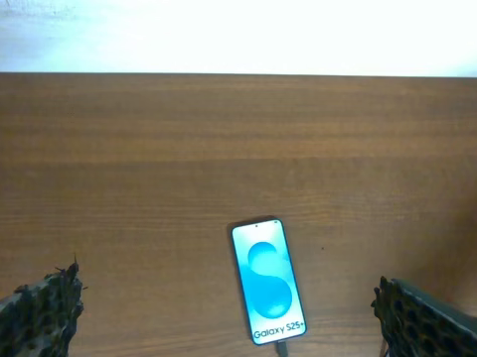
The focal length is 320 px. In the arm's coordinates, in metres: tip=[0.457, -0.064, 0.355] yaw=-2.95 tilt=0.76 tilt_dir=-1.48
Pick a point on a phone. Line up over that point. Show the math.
Phone: at (259, 242)
Where the gripper would land: (207, 281)
Gap right in the image: about 0.072 m
Gap up in the image: about 0.054 m
Image right, in the arm's axes = (cos(yaw), sin(yaw)) = (cos(-2.95), sin(-2.95)) = (-0.982, -0.190)
Image up, in the arm's axes = (-sin(yaw), cos(yaw)) = (0.190, -0.982)
Move = gap right * image right + gap up * image up = 0.072 * (-0.982, -0.190) + 0.054 * (0.190, -0.982) = (-0.060, -0.067) m
Goal = tip + move = (0.457, -0.064) + (-0.060, -0.067) = (0.397, -0.131) m
Length of the move = sqrt((-0.060)^2 + (-0.067)^2) = 0.090 m
Lined up already (within 0.02 m)? 0.090 >= 0.02, so no
